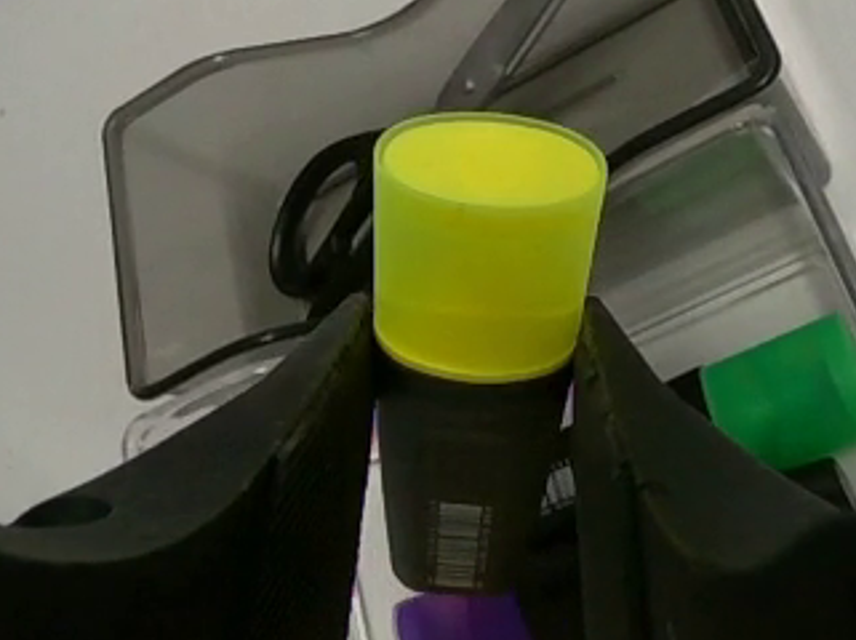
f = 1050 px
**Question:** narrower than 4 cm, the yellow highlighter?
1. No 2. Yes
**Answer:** 2. Yes

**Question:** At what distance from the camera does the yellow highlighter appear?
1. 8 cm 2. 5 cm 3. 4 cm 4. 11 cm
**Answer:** 4. 11 cm

